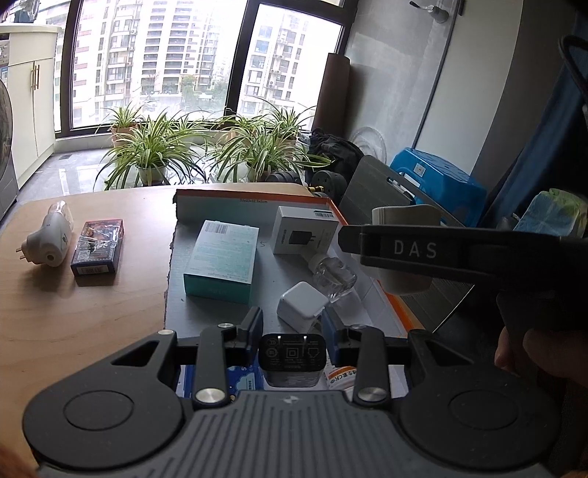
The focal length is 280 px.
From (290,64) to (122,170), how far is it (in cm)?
135.3

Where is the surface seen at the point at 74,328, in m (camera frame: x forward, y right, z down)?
(0.202, -0.218, 0.076)

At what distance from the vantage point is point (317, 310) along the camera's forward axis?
261mm

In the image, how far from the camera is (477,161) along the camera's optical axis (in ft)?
2.793

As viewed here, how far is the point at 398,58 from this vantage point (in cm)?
118.4

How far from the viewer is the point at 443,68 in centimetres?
94.4

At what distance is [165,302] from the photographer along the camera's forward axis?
261 mm

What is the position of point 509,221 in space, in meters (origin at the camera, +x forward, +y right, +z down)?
(0.568, 0.580, -0.081)

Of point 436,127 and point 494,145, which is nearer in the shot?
point 494,145

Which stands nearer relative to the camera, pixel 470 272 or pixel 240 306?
pixel 470 272

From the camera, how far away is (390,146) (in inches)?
54.20

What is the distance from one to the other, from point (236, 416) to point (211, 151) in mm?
1338

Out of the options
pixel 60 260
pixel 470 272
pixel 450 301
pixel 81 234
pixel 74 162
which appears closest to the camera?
pixel 470 272

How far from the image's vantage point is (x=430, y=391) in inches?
2.23

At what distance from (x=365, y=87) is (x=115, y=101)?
164.3 cm

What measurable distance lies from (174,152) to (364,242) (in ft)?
3.872

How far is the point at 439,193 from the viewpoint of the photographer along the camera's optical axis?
70.8 centimetres

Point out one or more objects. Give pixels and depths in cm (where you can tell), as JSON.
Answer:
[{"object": "teal carton", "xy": [221, 256], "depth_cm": 28.6}, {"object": "tabletop", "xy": [73, 331], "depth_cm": 19.9}, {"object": "clear glass bottle", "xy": [336, 278]}, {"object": "white charger box", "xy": [303, 230], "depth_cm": 34.0}, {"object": "dark card pack", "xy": [97, 246], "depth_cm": 26.9}, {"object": "black charger", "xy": [292, 359], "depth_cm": 12.0}]
